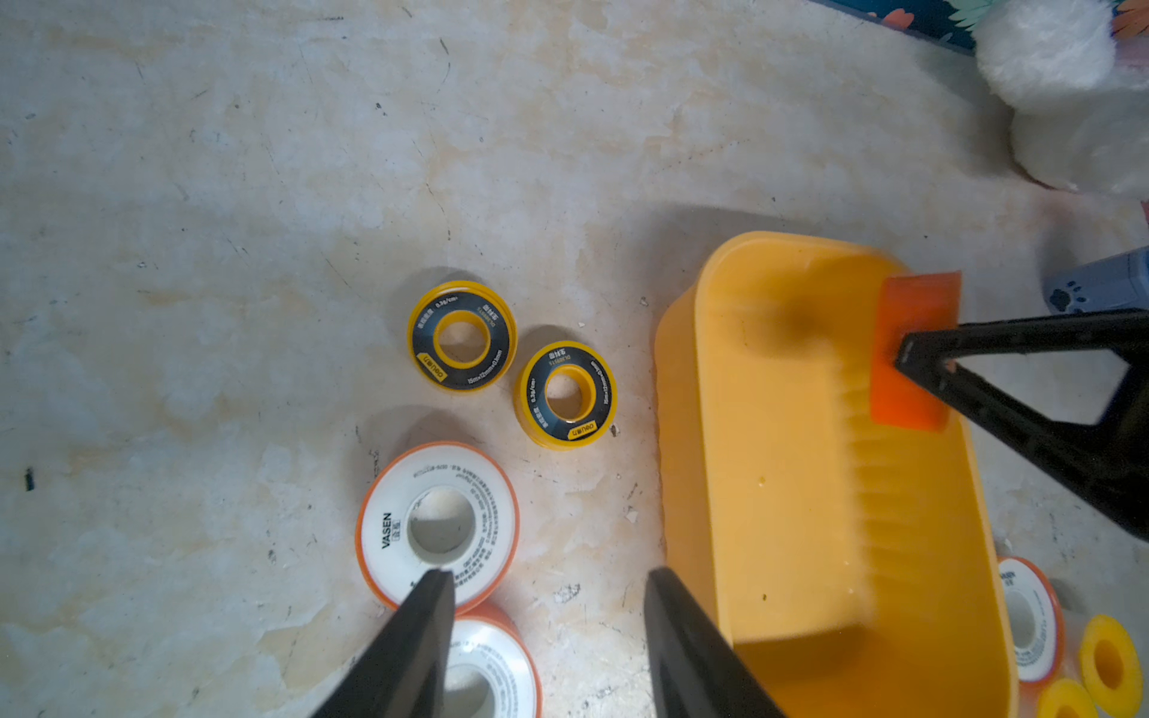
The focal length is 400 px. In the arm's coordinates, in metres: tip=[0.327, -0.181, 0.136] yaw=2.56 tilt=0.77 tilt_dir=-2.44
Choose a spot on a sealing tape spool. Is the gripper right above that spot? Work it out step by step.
Sealing tape spool: at (444, 477)
Going straight down, the gripper lands at: (503, 531)
Offset right in the picture ≈ -0.028 m
Offset up in the picture ≈ 0.023 m
Picture right, in the arm's axes = (cos(yaw), sin(yaw)) = (cos(2.56), sin(2.56)) = (-0.836, 0.549)
Picture up, in the arm's axes = (-sin(yaw), cos(yaw)) = (-0.549, -0.836)
Move = offset right × picture right + offset up × picture up = -0.028 × (-0.836, 0.549) + 0.023 × (-0.549, -0.836) = (0.011, -0.035) m
New position = tip + move = (0.327, -0.181) + (0.011, -0.035) = (0.338, -0.216) m
Length of the move = √(0.011² + (-0.035)²) = 0.037 m
Lined up (within 0.02 m)? 0.037 ≥ 0.02, so no
